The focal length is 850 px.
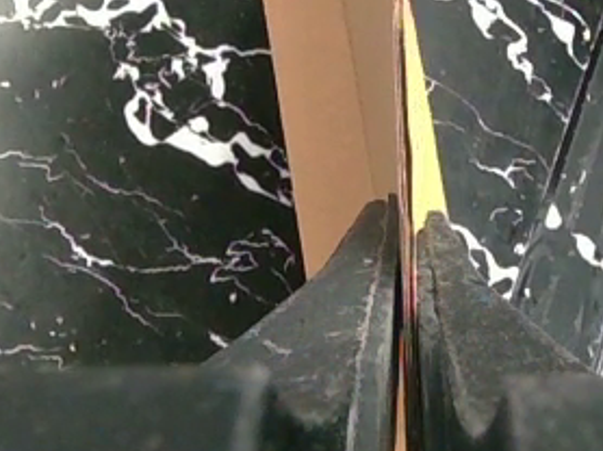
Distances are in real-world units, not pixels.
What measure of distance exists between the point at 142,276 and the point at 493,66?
219 millimetres

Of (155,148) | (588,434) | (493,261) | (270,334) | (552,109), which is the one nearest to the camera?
(588,434)

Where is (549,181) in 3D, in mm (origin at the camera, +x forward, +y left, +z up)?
(463, -139, 24)

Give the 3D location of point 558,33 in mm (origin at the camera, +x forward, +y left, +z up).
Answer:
(475, -150, 111)

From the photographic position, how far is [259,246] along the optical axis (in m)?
0.376

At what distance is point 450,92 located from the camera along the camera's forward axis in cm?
43.3

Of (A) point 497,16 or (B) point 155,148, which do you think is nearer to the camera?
(B) point 155,148

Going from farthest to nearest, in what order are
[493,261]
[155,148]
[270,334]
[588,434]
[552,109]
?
[552,109] > [493,261] > [155,148] > [270,334] > [588,434]

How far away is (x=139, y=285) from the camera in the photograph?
351mm

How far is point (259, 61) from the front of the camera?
1.255 ft

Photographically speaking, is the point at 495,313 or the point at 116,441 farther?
the point at 495,313

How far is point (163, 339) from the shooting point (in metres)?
0.354

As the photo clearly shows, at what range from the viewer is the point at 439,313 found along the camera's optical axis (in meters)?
0.096

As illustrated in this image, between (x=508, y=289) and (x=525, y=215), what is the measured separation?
1.63 inches

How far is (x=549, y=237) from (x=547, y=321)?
0.046 meters

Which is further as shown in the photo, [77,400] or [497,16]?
[497,16]

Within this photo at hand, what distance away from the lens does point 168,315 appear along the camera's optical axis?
1.166 feet

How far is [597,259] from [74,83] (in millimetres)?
298

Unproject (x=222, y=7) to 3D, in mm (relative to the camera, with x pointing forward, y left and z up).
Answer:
(376, 35, 96)

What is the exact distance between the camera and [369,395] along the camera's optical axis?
75 millimetres

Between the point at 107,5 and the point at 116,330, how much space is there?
0.130 metres

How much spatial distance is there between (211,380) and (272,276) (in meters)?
0.343

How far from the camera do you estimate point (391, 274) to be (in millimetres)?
111
